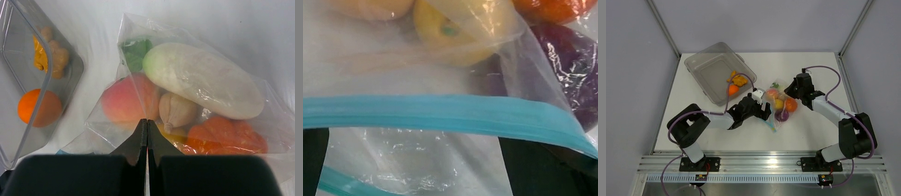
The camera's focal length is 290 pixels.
Operator: What is the Euclidean distance from the gripper fingertips to the yellow fruit at (462, 13)? Roughly is fine.
Robot: approx 0.08 metres
